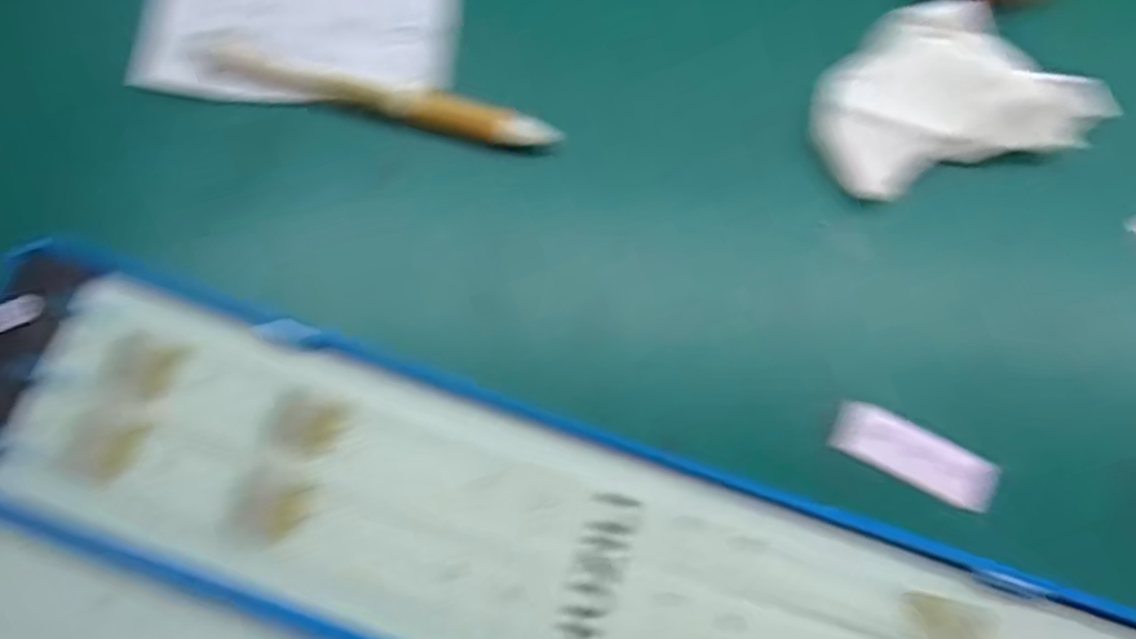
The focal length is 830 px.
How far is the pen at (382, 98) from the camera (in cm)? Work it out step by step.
Opposite edges: (209, 54), (559, 143)
True size across the view ≈ 13.6 cm
Size in the image = sqrt((559 - 209)^2 + (143 - 54)^2) = 361 px
Depth = focal length * true size / size in the image = 830 * 13.6 / 361 = 31.3 cm
